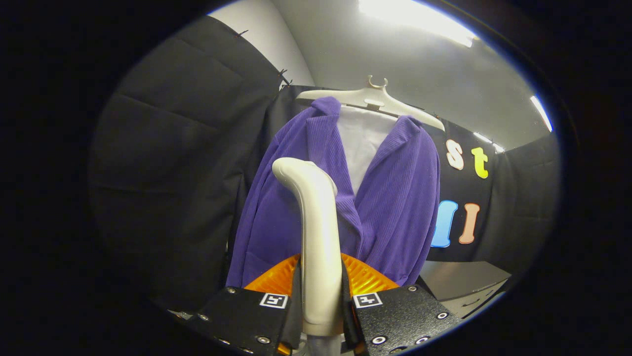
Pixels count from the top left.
Q: Please determine how far apart the jacket at (395, 198) and the steamer at (316, 232) are.
(A) 18 cm
(B) 55 cm
(C) 32 cm
(D) 96 cm
A: A
Q: Which object has the greater depth, the jacket at (395, 198) or the steamer at (316, 232)?
(A) the jacket
(B) the steamer
A: A
Q: Which one is less deep in the scene, the point at (342, 246) or the point at (303, 133)?
(A) the point at (342, 246)
(B) the point at (303, 133)
A: A
Q: If I'm looking through this camera, how far away is the point at (193, 154)?
(A) 86 cm
(B) 54 cm
(C) 33 cm
(D) 138 cm
A: B
Q: Which is nearer in depth, the point at (376, 119) or the point at (278, 270)?
(A) the point at (278, 270)
(B) the point at (376, 119)
A: A
